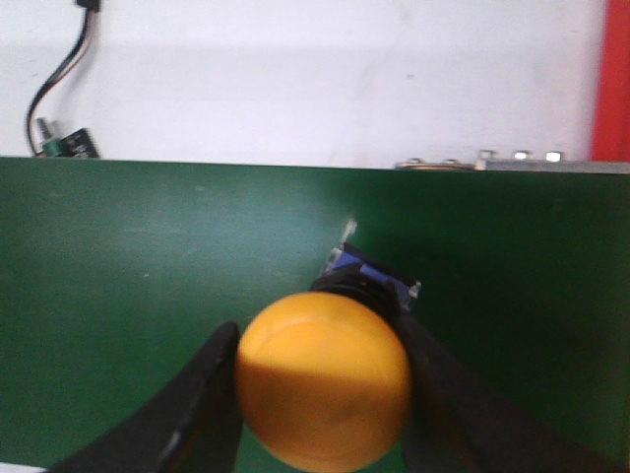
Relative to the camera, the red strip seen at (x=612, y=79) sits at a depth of 0.24 m.
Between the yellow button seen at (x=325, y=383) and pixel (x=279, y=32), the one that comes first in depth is the yellow button seen at (x=325, y=383).
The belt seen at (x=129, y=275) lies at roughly 0.23 m from the camera.
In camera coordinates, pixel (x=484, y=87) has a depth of 0.27 m.
